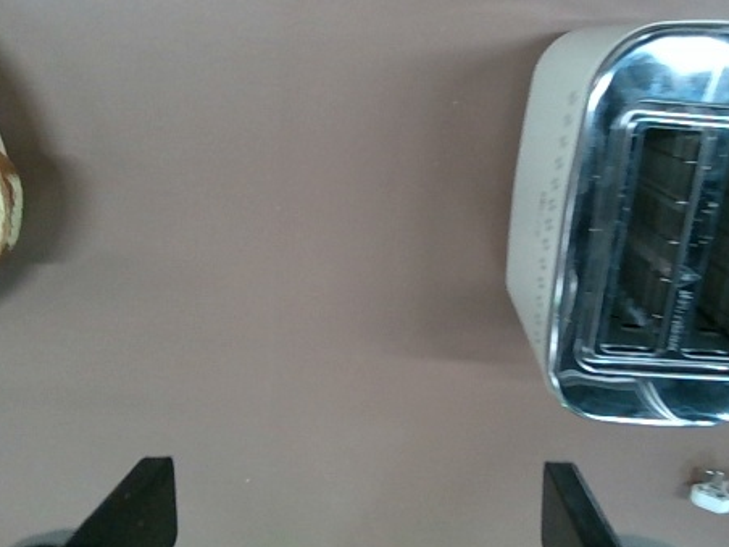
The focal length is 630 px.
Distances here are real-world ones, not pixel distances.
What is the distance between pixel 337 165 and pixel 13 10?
11.06 inches

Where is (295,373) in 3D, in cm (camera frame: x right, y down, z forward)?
(-6.4, 9.4, 60.0)

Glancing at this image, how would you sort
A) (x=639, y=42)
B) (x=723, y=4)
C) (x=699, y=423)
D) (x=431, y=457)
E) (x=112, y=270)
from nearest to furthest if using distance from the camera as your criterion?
1. (x=639, y=42)
2. (x=699, y=423)
3. (x=723, y=4)
4. (x=112, y=270)
5. (x=431, y=457)

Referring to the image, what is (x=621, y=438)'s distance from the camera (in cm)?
61.0

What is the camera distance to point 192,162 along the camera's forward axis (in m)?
0.533

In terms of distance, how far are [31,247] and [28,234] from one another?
1.2 cm

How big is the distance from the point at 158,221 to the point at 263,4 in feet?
0.673

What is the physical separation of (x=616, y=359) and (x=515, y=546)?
36.6cm

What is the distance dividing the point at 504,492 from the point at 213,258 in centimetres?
37.3

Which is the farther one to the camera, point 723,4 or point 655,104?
point 723,4

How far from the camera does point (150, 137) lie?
20.77 inches

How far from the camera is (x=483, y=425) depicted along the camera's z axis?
0.611 metres

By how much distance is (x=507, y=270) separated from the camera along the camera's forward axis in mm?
554

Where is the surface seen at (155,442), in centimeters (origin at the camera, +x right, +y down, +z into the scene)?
(-20.5, 16.6, 63.5)

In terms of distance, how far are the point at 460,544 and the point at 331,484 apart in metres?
0.155

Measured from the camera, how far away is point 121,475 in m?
0.651

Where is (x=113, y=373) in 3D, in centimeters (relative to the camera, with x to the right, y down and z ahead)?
(-23.6, 9.4, 60.9)

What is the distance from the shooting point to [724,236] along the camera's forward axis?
0.388 metres

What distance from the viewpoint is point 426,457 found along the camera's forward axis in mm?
627

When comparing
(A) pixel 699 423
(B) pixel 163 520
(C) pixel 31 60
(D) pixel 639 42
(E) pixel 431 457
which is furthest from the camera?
(E) pixel 431 457

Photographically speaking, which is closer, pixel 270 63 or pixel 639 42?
pixel 639 42

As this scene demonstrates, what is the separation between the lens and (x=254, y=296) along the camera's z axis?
574mm

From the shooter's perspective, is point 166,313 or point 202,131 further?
point 166,313
